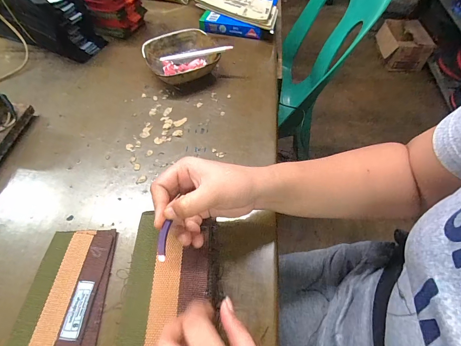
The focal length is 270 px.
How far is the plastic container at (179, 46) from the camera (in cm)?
51.2
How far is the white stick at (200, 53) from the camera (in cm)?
50.2
